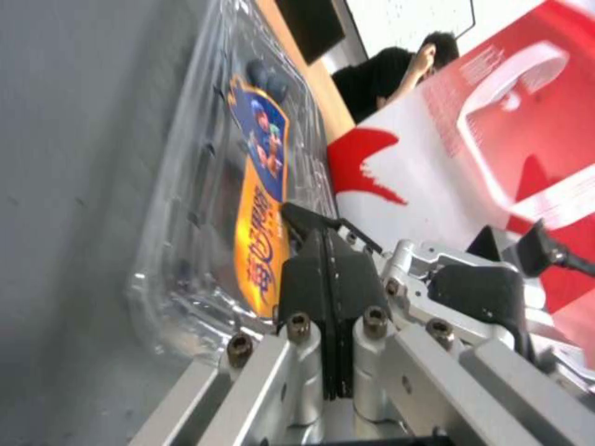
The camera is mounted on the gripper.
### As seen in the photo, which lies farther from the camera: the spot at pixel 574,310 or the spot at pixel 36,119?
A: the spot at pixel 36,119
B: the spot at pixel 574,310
B

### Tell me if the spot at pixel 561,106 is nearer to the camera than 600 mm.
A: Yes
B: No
A

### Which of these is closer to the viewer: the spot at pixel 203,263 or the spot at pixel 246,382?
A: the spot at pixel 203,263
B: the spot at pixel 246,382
B

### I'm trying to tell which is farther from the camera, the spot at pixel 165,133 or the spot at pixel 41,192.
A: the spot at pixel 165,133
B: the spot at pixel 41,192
A

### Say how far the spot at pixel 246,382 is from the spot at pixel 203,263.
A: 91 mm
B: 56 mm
A

